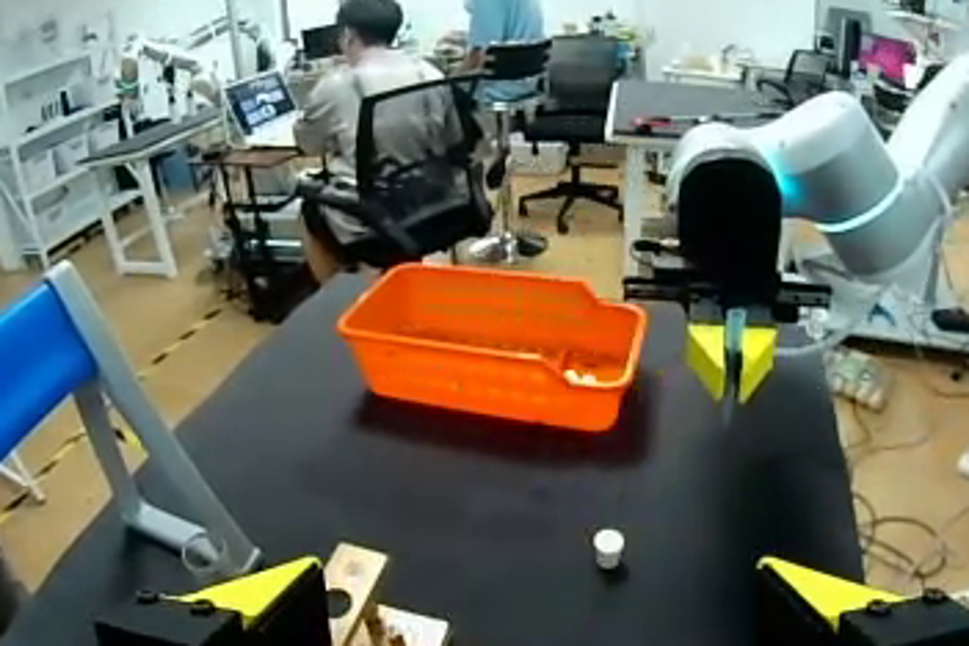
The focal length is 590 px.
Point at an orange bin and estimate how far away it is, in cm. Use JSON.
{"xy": [481, 318], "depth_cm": 66.4}
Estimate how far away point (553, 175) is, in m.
3.59
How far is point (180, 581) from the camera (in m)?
0.40
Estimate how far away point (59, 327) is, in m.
0.28
